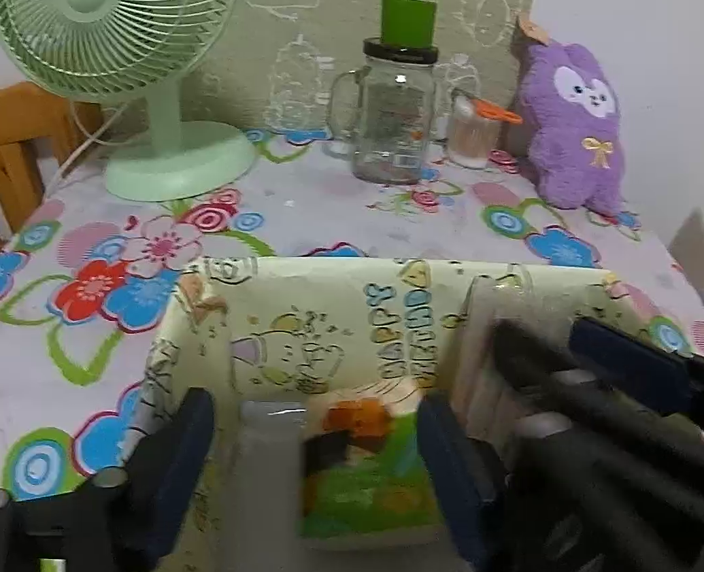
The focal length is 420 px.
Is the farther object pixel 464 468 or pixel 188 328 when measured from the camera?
pixel 188 328

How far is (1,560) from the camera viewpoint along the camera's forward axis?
0.130ft

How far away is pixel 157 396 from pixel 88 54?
10.98 inches

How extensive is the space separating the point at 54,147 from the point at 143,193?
0.251 metres

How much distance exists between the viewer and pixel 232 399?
18.6cm

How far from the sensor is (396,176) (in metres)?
0.410

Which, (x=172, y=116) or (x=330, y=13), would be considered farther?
(x=330, y=13)

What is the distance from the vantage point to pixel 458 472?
7.6 centimetres

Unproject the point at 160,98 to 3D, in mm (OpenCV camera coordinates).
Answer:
(-188, -189, 357)

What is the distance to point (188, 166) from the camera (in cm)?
37.8

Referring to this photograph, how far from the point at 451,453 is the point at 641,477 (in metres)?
0.042

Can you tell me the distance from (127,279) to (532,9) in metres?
0.546

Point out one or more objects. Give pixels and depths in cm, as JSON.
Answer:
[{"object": "paper-lined box", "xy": [200, 317], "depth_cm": 14.6}]

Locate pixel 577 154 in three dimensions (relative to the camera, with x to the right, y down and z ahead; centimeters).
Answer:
(25.1, -14.4, 39.8)

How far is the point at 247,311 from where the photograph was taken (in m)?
0.163

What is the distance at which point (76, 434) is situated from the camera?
0.608 ft

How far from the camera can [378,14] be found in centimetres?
42.4

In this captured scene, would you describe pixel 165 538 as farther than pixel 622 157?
No
